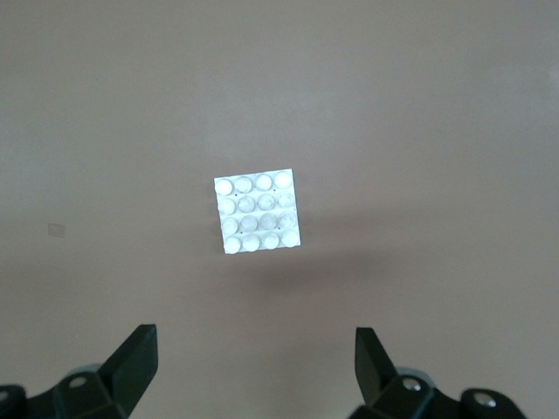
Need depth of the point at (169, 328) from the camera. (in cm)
Approximately 60.2 centimeters.

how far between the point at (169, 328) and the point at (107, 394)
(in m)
Approximately 0.535 meters.

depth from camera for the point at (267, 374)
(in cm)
Approximately 61.2 centimeters.

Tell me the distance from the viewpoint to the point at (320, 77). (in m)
Approximately 0.536 meters.

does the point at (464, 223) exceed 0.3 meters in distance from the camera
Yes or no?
Yes.

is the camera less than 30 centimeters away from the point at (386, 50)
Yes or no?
No.

